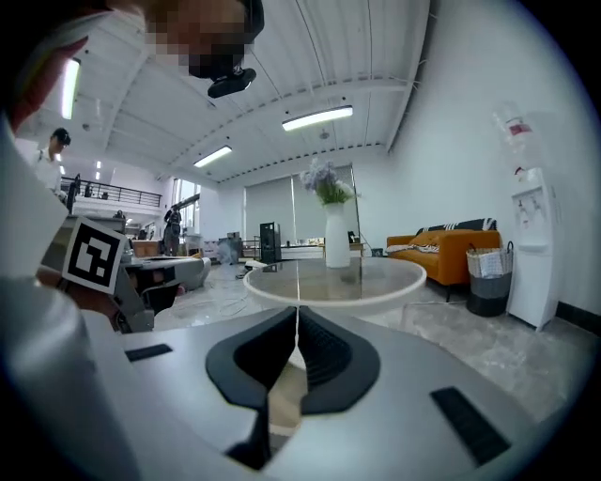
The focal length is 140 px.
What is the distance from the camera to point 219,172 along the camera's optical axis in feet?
12.330

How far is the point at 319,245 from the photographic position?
3589mm

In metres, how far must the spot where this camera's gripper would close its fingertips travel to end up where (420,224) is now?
2.858

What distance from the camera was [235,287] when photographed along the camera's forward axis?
1.730 meters

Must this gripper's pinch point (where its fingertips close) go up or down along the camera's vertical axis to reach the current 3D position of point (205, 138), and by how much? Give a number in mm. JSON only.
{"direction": "up", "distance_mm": 2154}

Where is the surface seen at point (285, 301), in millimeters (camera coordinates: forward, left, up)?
(239, 28, -109)

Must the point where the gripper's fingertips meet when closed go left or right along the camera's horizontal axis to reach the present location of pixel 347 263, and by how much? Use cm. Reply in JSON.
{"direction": "right", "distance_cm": 17.9}

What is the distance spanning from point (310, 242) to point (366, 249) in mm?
1461

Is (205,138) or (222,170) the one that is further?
(222,170)

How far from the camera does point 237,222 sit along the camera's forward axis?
4.370 m

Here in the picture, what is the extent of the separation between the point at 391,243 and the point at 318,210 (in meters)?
2.026

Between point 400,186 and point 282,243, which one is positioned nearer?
point 400,186

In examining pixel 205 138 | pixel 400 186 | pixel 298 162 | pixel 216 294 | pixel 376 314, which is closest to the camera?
pixel 376 314

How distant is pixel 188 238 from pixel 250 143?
347.8cm

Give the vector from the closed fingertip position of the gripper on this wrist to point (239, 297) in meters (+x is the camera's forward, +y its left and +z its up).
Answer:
(1.269, 0.640, -0.561)

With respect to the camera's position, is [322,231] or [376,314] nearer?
[376,314]

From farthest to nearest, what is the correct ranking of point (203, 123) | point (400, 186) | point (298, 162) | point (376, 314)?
point (298, 162) > point (400, 186) > point (203, 123) > point (376, 314)

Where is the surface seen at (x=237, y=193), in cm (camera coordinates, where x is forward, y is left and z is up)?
(431.4, 210.0, 153.5)

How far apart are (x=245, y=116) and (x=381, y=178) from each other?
319.5 centimetres

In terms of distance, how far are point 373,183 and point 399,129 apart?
53.78 inches

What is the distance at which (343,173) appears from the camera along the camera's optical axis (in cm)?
342.3

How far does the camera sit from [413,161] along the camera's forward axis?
6.280 feet

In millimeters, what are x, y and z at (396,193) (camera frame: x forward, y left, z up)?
(2920, -2293, 1114)

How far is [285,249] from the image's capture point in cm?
381.2

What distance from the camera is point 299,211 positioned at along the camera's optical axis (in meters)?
3.869

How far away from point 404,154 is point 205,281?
14.128 feet

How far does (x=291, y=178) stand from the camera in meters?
3.885
